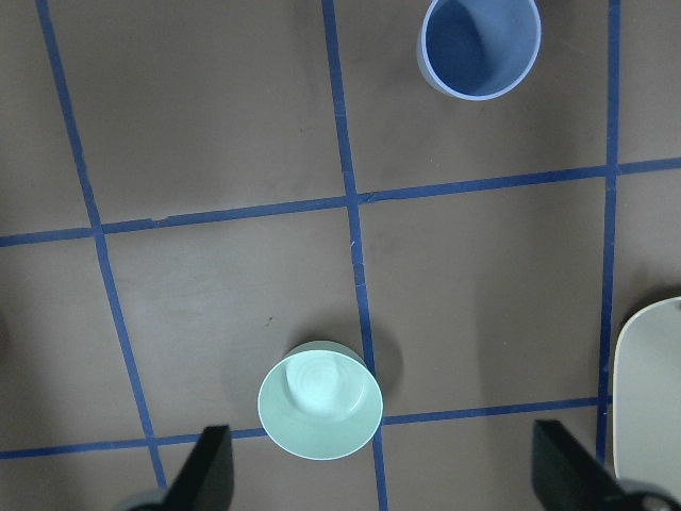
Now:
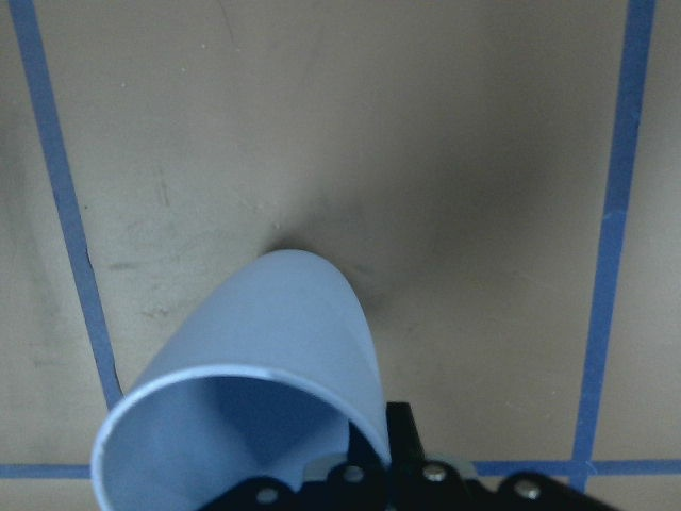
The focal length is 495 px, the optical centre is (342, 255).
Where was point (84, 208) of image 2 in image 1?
[340, 27]
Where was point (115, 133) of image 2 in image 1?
out of view
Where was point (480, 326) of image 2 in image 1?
[550, 80]
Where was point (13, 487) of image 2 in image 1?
[275, 221]
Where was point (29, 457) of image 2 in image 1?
[288, 196]
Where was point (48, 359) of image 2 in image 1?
[309, 125]
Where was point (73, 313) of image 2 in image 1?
[327, 93]
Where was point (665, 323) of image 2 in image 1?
[647, 69]
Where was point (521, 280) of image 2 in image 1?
[570, 50]
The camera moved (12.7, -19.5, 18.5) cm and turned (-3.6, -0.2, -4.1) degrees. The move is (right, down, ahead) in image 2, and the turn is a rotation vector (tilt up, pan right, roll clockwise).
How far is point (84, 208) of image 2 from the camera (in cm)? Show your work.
Match in image 1: (340, 27)
Lens distortion: small
Without the rotation = (340, 27) rotated by (3.6, 0.2, 4.1) degrees = (360, -11)
Shift in x = 360 - 84 = 276 px
Pixels from centre = 360 - 342 = 18 px
Depth = (focal length * move right - pixels from centre * move ahead) / shift = (495 * 12.7 - 18 * 18.5) / 276 = (6286.5 - 333) / 276 = 5953.5 / 276 = 21.6 cm
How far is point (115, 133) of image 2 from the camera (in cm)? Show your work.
Match in image 1: out of view, so can't triangulate
Estimated depth ~ 20.5 cm
